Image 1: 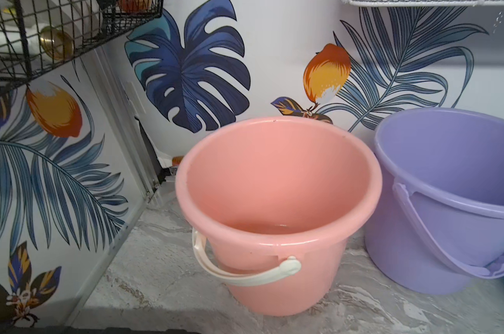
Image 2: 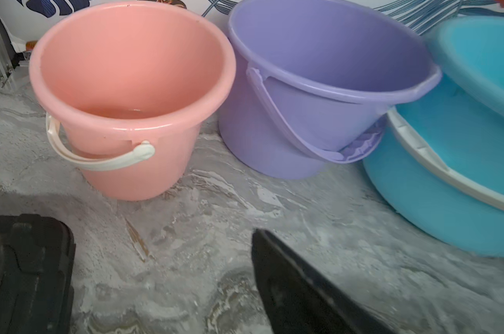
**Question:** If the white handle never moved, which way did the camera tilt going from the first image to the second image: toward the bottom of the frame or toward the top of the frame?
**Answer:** toward the bottom of the frame

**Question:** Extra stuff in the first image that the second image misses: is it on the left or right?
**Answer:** left

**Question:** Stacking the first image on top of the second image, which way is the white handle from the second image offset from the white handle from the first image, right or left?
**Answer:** left

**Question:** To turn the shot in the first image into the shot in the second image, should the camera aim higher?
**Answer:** no

